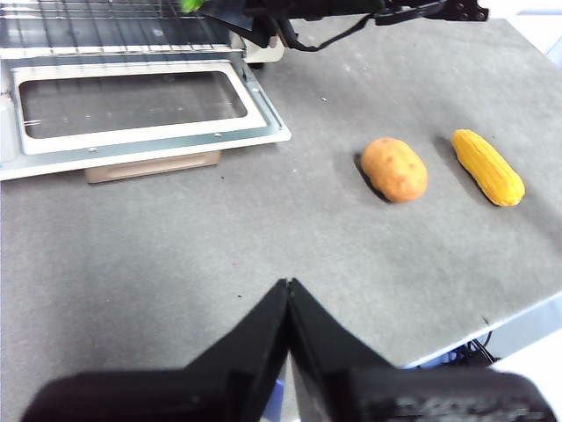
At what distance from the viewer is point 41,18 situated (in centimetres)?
44.4

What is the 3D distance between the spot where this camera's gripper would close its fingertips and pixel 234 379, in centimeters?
6.4

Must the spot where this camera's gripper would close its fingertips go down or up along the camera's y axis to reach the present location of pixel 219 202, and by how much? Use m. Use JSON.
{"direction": "up", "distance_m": 0.039}

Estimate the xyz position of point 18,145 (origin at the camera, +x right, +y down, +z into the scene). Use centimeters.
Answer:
(-24.1, -5.9, 35.9)

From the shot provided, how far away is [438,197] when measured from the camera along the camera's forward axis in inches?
20.91

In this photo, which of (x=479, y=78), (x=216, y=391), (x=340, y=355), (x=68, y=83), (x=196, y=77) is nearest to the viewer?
(x=216, y=391)

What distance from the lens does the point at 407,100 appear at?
64.9cm

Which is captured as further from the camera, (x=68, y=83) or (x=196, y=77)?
(x=196, y=77)

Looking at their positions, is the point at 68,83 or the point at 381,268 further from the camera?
the point at 68,83

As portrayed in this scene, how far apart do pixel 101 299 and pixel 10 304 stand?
67 millimetres

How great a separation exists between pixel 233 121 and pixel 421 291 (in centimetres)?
28.0

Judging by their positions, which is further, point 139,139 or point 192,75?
point 192,75

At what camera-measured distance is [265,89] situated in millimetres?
570

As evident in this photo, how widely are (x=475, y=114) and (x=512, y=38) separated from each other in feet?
1.256

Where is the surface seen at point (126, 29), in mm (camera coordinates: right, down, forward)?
(-196, -222, 490)

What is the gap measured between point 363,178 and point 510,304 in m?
0.224

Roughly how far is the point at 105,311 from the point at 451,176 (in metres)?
0.467

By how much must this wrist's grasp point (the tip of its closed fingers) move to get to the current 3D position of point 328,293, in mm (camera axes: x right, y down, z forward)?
(41, 53, 281)

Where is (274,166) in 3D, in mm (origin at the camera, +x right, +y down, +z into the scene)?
(-16, -55, 487)

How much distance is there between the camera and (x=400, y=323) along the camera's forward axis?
40.7 cm

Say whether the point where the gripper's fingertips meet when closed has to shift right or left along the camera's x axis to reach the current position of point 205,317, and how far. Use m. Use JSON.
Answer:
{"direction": "left", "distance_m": 0.075}

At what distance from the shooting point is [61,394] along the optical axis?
0.054 metres

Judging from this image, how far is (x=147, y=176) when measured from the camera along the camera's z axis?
1.413 feet

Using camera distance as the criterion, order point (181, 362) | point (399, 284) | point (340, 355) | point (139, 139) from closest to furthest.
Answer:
point (340, 355) < point (181, 362) < point (139, 139) < point (399, 284)

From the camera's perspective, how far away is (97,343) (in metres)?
0.322

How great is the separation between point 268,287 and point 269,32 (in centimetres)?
30.4

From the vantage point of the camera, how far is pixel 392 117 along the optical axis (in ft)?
2.001
